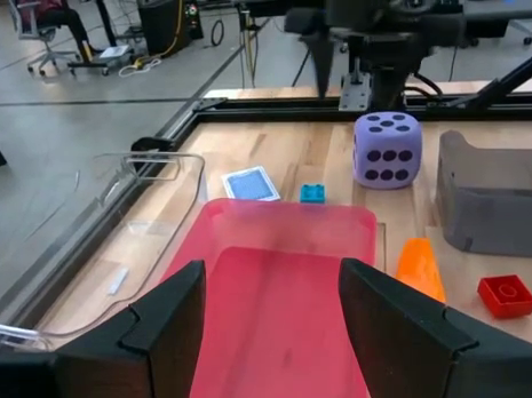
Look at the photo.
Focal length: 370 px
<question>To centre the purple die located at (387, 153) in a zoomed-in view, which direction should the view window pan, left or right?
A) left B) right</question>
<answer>B) right</answer>
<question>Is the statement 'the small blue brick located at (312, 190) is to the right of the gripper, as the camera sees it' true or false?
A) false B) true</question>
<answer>B) true</answer>
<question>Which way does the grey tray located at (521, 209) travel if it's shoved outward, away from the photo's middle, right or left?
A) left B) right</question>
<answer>B) right</answer>
